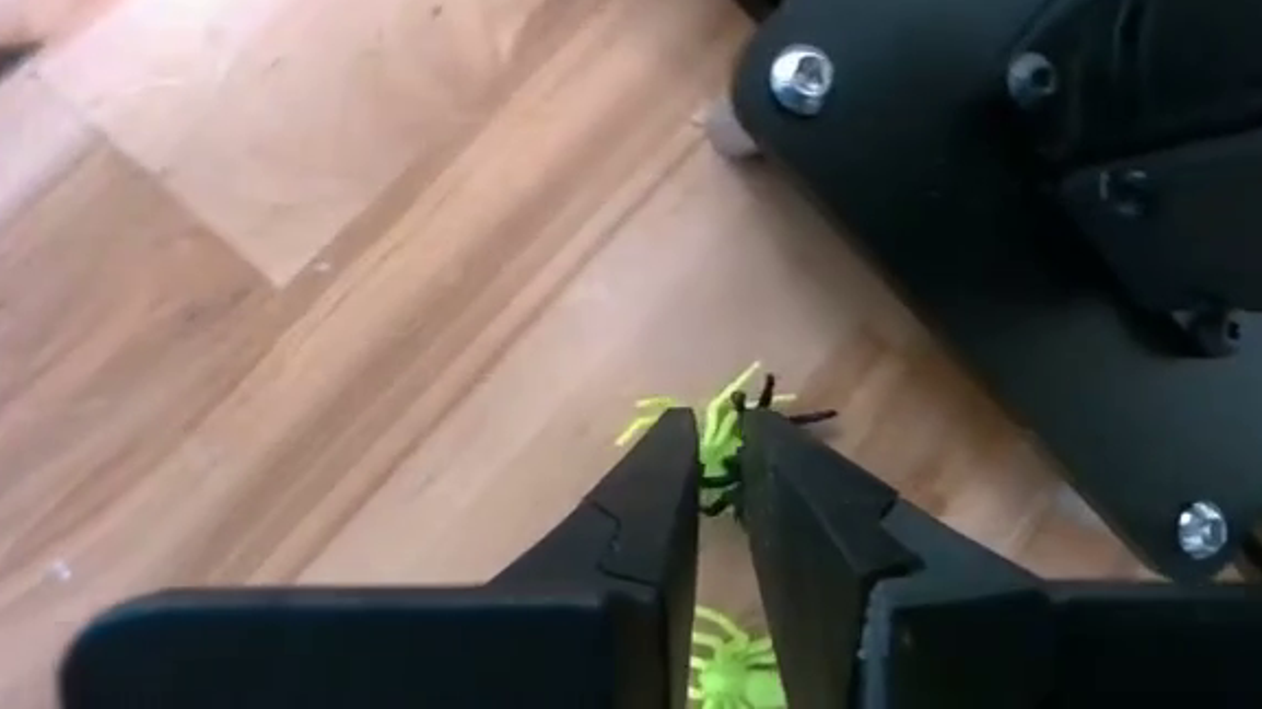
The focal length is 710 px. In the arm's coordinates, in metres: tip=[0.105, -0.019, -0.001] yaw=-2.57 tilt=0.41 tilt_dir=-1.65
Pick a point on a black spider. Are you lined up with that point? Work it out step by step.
Black spider: at (725, 482)
Going straight down, the gripper lands at: (698, 415)
Gap right in the image ~ 0.004 m
Gap up in the image ~ -0.011 m
Image right, in the arm's axes = (cos(yaw), sin(yaw)) = (cos(-2.57), sin(-2.57)) = (-0.841, -0.541)
Image up, in the arm's axes = (-sin(yaw), cos(yaw)) = (0.541, -0.841)
Move = gap right * image right + gap up * image up = 0.004 * (-0.841, -0.541) + (-0.011) * (0.541, -0.841) = (-0.009, 0.007) m
Goal = tip + move = (0.105, -0.019) + (-0.009, 0.007) = (0.096, -0.012) m
Distance to move = sqrt((-0.009)**2 + 0.007**2) = 0.011 m
Lined up (within 0.02 m)? 0.011 < 0.02, so yes
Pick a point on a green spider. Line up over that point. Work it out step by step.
Green spider: at (733, 677)
Going straight down, the gripper lands at: (698, 415)
Gap right in the image ~ 0.005 m
Gap up in the image ~ -0.046 m
Image right, in the arm's axes = (cos(yaw), sin(yaw)) = (cos(-2.57), sin(-2.57)) = (-0.841, -0.541)
Image up, in the arm's axes = (-sin(yaw), cos(yaw)) = (0.541, -0.841)
Move = gap right * image right + gap up * image up = 0.005 * (-0.841, -0.541) + (-0.046) * (0.541, -0.841) = (-0.029, 0.036) m
Goal = tip + move = (0.105, -0.019) + (-0.029, 0.036) = (0.076, 0.017) m
Distance to move = sqrt((-0.029)**2 + 0.036**2) = 0.046 m
Lined up before the move (within 0.02 m)? 0.046 >= 0.02, so no
